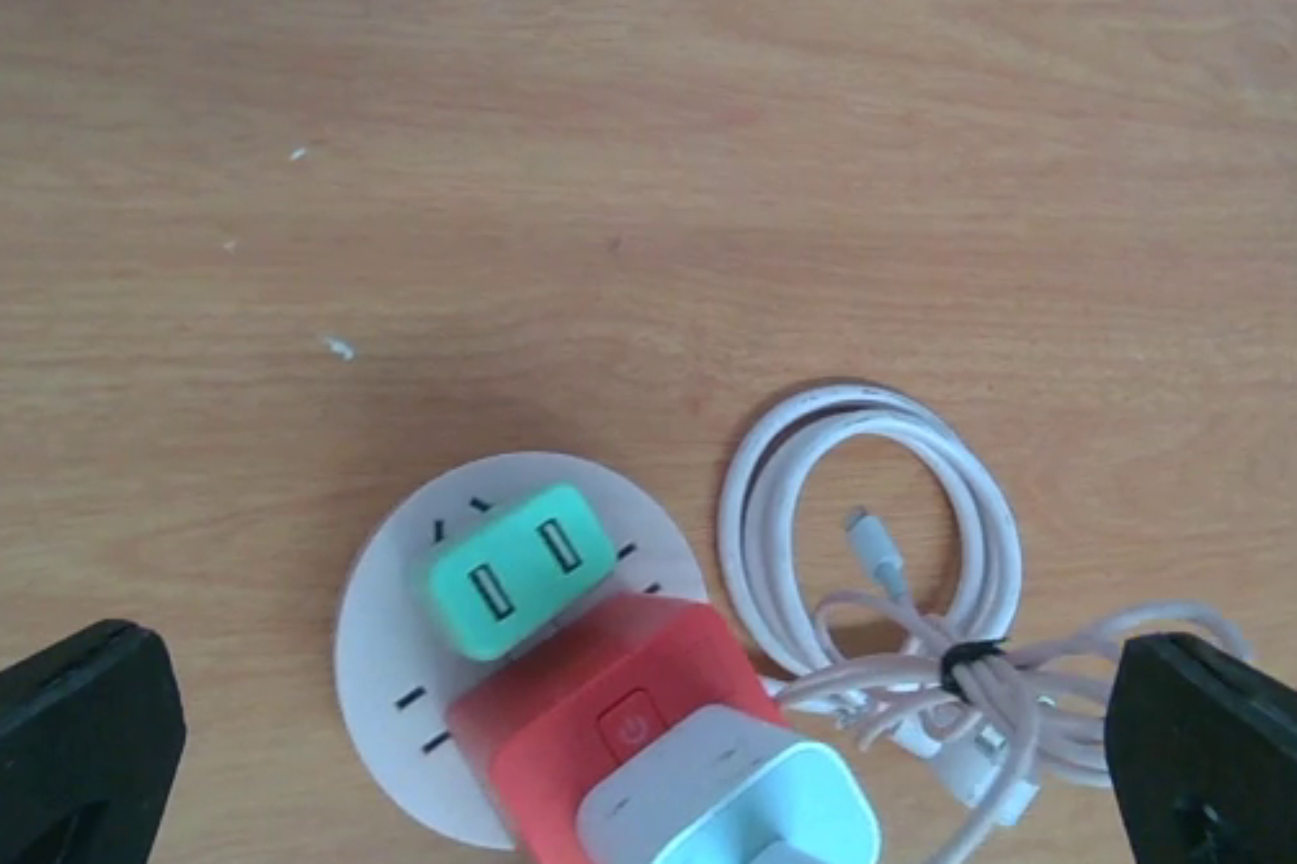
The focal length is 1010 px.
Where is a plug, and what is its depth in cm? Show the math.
Location: (498, 581)
Edges: (437, 622), (596, 517)
Apparent size = √((596 − 437)² + (622 − 517)²) = 191 px
True size ≈ 4.1 cm
Distance = focal length × true size ÷ apparent size = 1010 × 4.1 ÷ 191 = 21.7 cm
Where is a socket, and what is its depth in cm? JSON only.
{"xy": [400, 677], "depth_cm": 25.2}
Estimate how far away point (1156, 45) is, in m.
0.422
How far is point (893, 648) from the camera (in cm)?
32.4
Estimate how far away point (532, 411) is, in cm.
30.7
